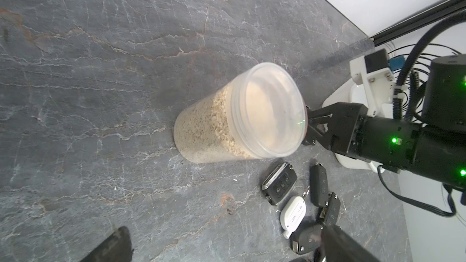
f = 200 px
1. If you convert top-origin pixel y to y-up coordinates using y' = height - y, which has the smaller y', the black car key at 277,185 or the frosted cup?
the black car key
2. Reading the picture downward from its upper edge, which comes last, the frosted cup or the black car key at 277,185?
the black car key
3. Would the lens need a longer focus distance for the frosted cup than for the black car key at 277,185?
no
